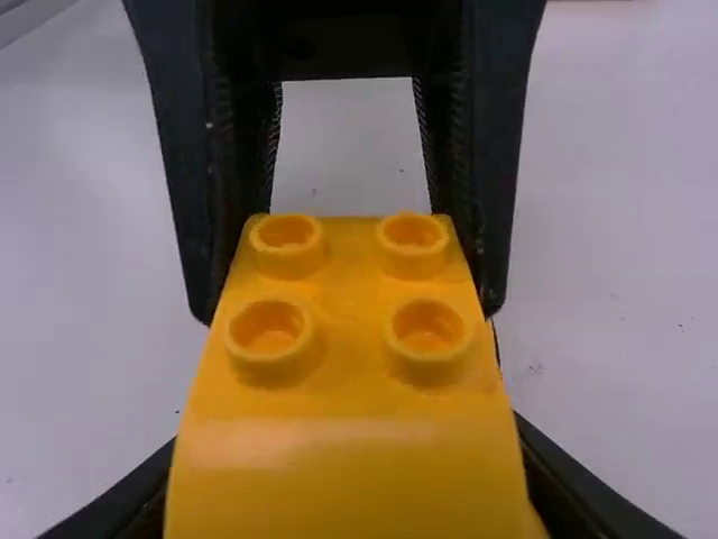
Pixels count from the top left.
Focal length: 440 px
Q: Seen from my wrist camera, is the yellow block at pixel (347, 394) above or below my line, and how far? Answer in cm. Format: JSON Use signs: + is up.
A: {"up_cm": 3}
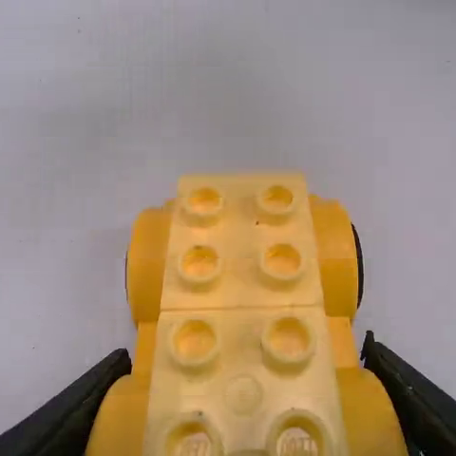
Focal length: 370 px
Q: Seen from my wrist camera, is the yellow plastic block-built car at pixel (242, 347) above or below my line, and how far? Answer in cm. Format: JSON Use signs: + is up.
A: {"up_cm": 3}
